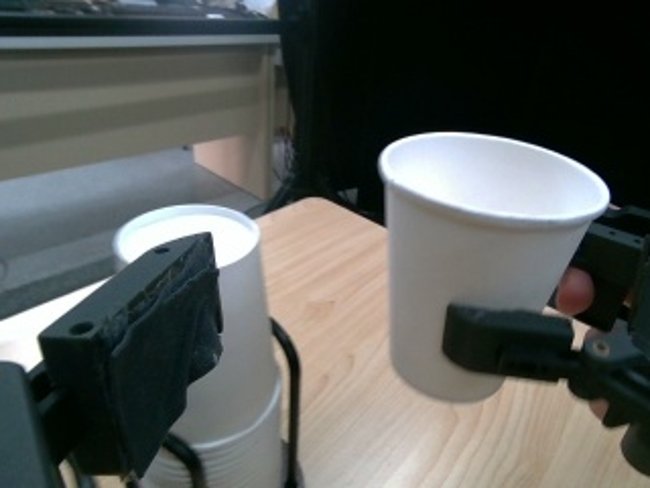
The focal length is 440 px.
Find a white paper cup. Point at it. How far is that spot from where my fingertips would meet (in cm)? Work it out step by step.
Where the fingertips would meet: pixel (417, 273), depth ≈ 11.4 cm
White paper cup: pixel (456, 255), depth ≈ 13.6 cm
Forward = object depth - fingertip depth = 13.6 - 11.4 = 2.2 cm
Right of the fingertips ≈ 1.4 cm
Down from the fingertips ≈ -0.4 cm
Total distance = √(forward² + right² + down²) = √(2.2² + 1.4² + (-0.4)²) = 2.6 cm
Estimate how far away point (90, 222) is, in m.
1.683
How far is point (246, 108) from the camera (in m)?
1.768
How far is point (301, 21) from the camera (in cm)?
134.7
